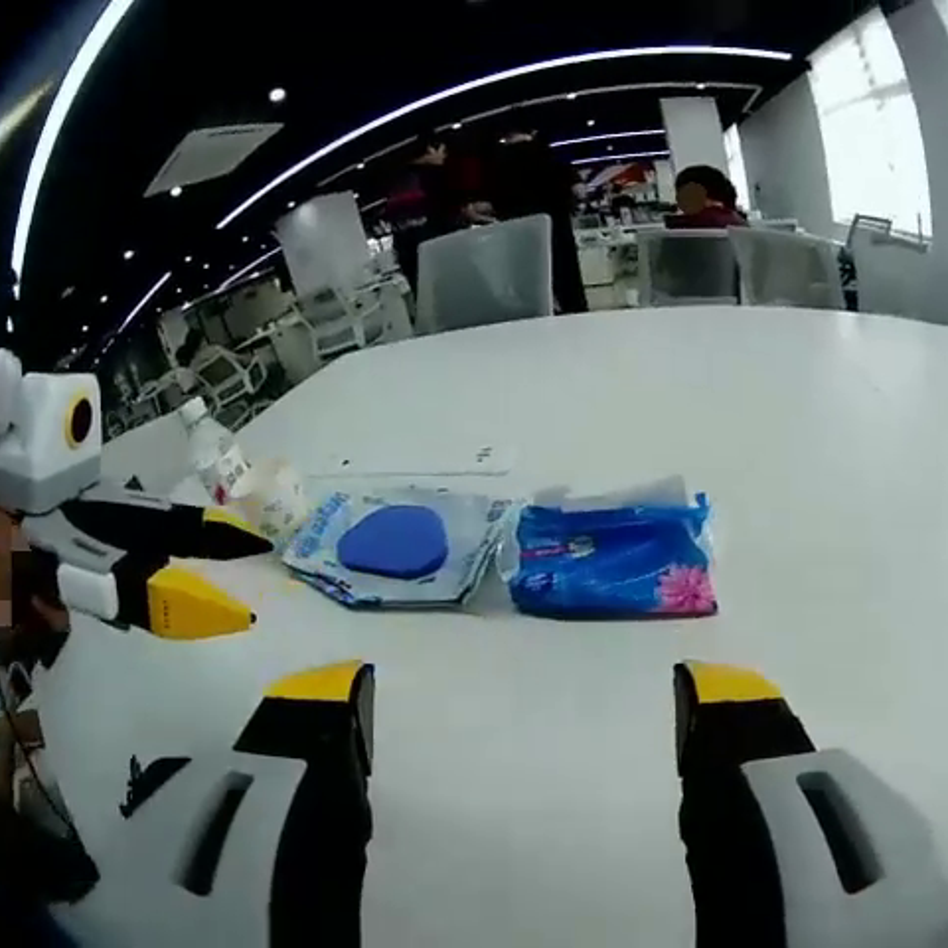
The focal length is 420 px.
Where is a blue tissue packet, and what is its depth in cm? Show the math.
Pixel: (613, 561)
Edge pixels: (606, 509), (613, 615)
Size in pixels = sqrt((613 - 606)**2 + (615 - 509)**2) = 106 px
Actual size ~ 6.8 cm
Distance from the camera = focal length * actual size / size in pixels = 420 * 6.8 / 106 = 26.9 cm
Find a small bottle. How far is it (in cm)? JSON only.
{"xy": [224, 469], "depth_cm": 36.2}
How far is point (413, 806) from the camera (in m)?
0.175
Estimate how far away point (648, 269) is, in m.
1.513
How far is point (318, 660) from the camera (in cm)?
27.2
